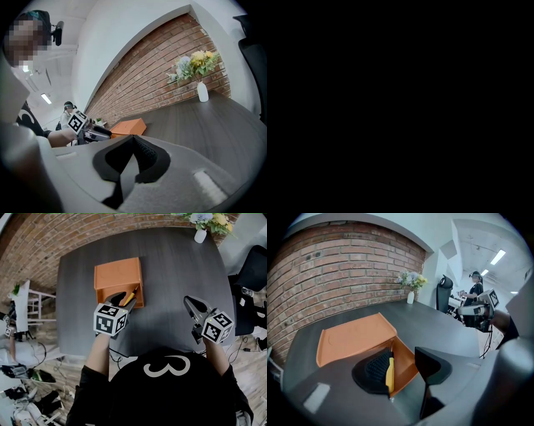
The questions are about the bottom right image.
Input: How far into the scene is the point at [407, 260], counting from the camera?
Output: Roughly 51.2 cm
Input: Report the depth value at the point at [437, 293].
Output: Roughly 67.0 cm
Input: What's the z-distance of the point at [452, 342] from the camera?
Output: Roughly 25.7 cm
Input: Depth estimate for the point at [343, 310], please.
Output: Roughly 38.1 cm
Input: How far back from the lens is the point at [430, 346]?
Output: Roughly 23.9 cm
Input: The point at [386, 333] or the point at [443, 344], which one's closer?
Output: The point at [386, 333]
